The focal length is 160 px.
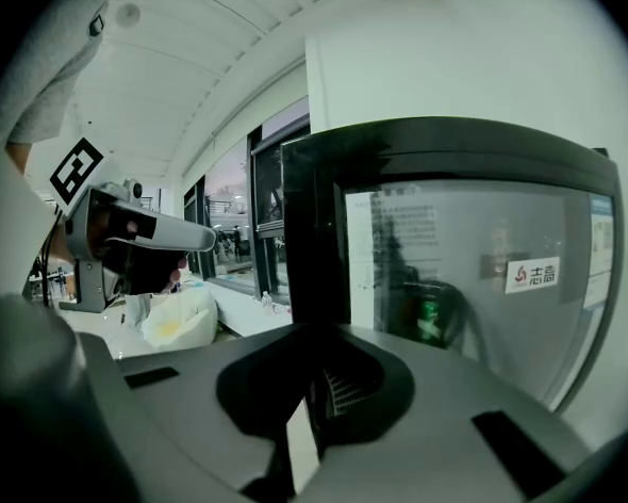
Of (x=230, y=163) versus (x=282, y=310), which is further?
(x=230, y=163)

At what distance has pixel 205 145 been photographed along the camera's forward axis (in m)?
1.980

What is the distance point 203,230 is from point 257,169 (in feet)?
5.192

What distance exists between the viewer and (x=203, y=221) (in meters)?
2.415

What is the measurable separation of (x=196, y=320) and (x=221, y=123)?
92.31 inches

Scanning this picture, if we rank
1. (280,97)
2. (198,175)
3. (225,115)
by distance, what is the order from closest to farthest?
(280,97) → (225,115) → (198,175)

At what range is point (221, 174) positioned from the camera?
6.065ft

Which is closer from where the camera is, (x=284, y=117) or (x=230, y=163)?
(x=284, y=117)

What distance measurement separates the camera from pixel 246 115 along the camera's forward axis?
133.5cm

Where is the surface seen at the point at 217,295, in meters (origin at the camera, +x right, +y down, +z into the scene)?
(-1.154, 0.533, 1.748)

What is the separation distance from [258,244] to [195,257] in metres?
2.378

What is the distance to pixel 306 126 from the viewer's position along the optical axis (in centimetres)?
102.8

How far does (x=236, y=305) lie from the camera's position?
1.488 meters

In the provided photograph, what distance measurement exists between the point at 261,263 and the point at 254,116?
148.6 cm

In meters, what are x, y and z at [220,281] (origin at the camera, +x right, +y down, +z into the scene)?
(-1.378, 0.454, 2.192)

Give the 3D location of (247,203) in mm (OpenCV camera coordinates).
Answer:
(-651, -466, 1467)

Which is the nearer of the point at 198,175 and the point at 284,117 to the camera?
the point at 284,117

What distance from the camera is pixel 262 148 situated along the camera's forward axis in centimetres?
131.3

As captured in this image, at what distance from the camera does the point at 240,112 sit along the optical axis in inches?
55.22

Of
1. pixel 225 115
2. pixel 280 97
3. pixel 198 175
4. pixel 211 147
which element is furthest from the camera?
pixel 198 175

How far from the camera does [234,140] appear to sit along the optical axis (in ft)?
4.868

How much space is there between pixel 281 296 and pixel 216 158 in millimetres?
1936

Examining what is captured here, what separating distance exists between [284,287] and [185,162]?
3.113 metres
